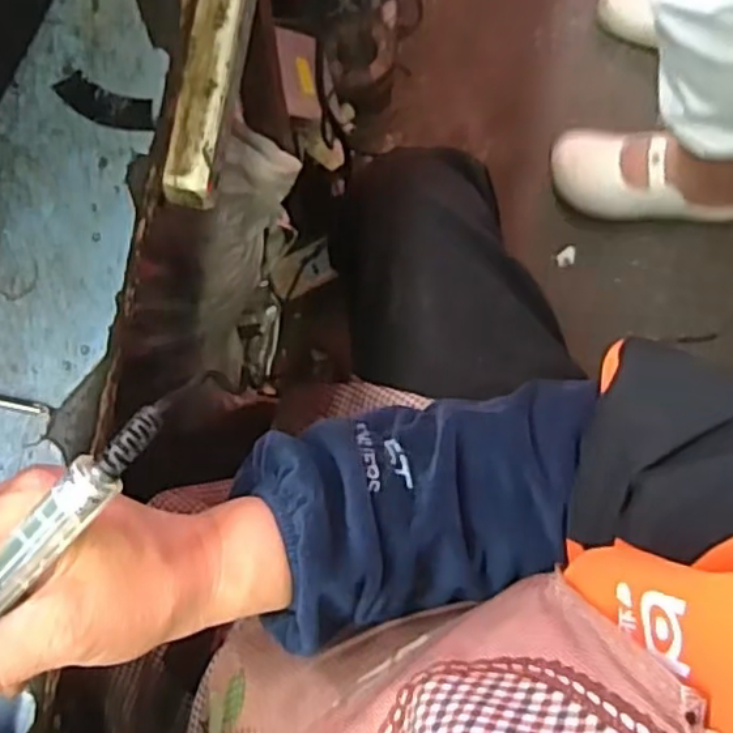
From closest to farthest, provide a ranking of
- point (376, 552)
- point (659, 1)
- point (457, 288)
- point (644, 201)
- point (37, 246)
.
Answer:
1. point (376, 552)
2. point (37, 246)
3. point (457, 288)
4. point (659, 1)
5. point (644, 201)

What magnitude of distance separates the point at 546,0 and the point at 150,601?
46.86 inches

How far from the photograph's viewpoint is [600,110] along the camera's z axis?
1269 mm

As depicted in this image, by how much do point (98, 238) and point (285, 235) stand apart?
746 mm

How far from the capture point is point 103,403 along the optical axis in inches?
15.73

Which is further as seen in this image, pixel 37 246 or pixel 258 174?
pixel 258 174

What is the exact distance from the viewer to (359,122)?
1280 millimetres

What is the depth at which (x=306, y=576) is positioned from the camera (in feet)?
1.122

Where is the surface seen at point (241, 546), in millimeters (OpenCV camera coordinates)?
(-57, 81, 354)

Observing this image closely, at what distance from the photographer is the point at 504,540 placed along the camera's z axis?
15.14 inches

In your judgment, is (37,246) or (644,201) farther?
(644,201)

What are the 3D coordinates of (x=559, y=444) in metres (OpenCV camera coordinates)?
(0.087, 0.037, 0.390)

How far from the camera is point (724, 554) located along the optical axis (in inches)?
10.77

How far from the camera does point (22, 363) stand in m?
0.393

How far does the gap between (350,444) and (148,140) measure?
0.603ft

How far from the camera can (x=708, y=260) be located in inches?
48.36

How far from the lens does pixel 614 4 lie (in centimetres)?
123.4

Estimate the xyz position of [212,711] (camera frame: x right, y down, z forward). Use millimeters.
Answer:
(-88, 194, 439)

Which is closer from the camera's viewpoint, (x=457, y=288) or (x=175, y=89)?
(x=175, y=89)

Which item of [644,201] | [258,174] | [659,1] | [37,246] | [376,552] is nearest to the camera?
[376,552]

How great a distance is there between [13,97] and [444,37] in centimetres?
98.2

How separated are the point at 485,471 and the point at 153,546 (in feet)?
0.508

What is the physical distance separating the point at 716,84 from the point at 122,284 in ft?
2.582
